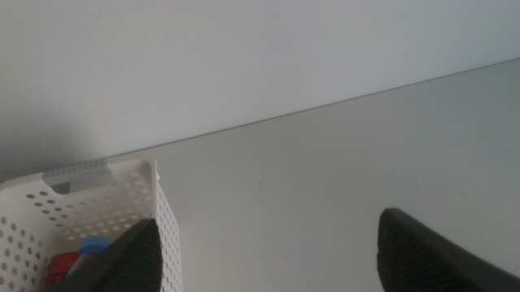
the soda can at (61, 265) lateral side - left
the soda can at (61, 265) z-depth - 0.433 m
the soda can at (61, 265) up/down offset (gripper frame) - down by 0.214 m
